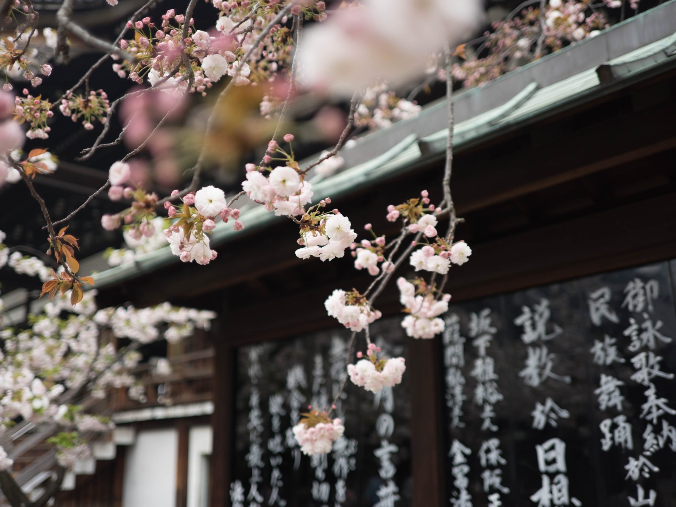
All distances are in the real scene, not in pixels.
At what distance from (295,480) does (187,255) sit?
12.0 feet

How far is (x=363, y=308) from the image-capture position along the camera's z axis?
261 centimetres

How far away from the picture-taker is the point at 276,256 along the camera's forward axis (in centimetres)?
420

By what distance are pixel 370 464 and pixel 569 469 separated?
158cm

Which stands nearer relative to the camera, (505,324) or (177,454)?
(505,324)

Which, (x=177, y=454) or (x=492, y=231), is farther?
(x=177, y=454)

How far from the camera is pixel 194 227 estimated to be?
166 cm

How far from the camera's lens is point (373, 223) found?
12.4 ft

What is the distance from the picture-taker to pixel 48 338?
25.9ft

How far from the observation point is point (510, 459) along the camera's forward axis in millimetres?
3552

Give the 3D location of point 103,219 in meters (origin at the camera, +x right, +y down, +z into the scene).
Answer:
(-0.64, -0.09, 1.49)

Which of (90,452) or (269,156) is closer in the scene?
(269,156)

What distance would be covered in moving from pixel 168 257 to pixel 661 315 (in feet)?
11.2

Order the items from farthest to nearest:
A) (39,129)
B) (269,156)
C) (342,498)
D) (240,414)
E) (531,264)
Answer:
(240,414) → (342,498) → (531,264) → (39,129) → (269,156)

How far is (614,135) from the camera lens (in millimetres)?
2826

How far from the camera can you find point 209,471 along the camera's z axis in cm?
804

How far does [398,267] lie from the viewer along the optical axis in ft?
14.0

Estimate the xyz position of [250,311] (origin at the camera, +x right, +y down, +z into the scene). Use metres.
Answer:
(-0.87, 0.58, 5.49)

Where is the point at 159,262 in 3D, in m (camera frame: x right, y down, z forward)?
(-1.45, 0.07, 4.49)

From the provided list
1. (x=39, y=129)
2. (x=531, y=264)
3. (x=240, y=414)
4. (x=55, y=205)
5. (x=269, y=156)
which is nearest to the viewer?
(x=269, y=156)

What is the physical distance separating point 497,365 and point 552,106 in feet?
5.98

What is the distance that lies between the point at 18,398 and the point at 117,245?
15.5 ft

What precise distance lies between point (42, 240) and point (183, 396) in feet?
13.0
